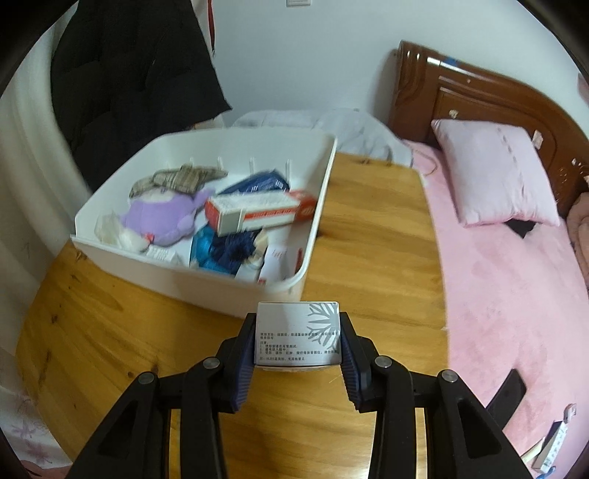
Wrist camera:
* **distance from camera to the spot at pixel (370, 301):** 220 mm
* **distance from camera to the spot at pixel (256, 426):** 149 mm
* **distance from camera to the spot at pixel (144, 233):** 212 mm
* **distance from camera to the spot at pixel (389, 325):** 203 mm
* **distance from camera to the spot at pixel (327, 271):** 244 mm
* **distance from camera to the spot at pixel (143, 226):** 213 mm
